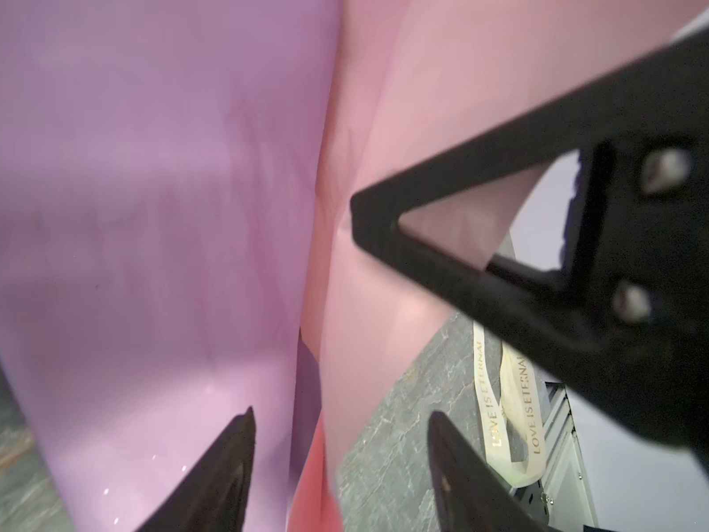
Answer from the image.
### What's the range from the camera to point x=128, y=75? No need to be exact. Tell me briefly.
In this image, the depth of point x=128, y=75 is roughly 0.14 metres.

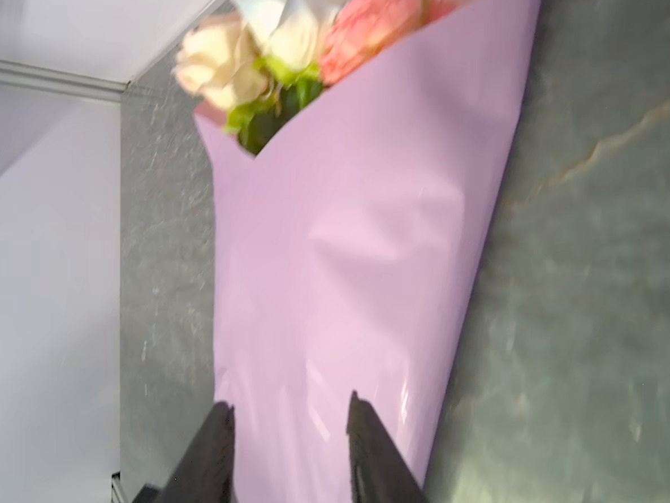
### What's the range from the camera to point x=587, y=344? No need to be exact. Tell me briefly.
In this image, the depth of point x=587, y=344 is roughly 0.17 metres.

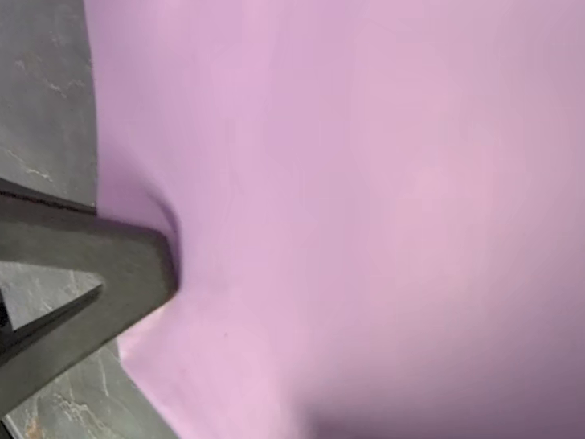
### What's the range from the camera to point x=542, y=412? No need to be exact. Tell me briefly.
In this image, the depth of point x=542, y=412 is roughly 0.09 metres.

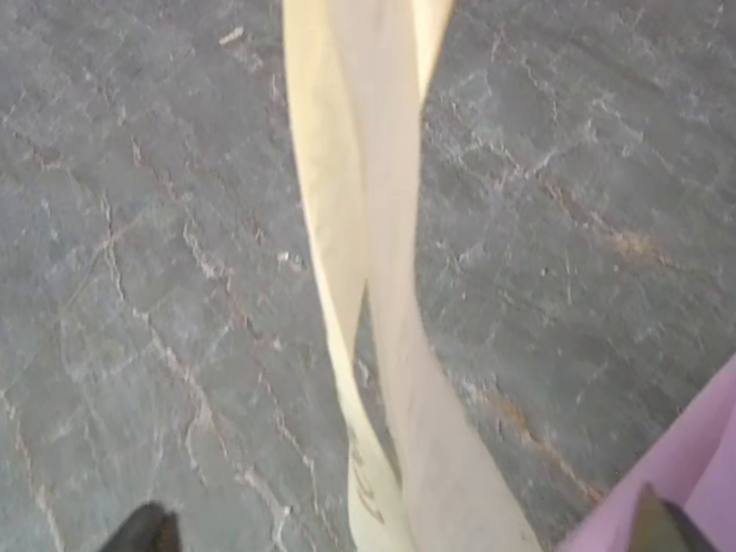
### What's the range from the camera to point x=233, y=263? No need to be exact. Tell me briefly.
In this image, the depth of point x=233, y=263 is roughly 0.39 metres.

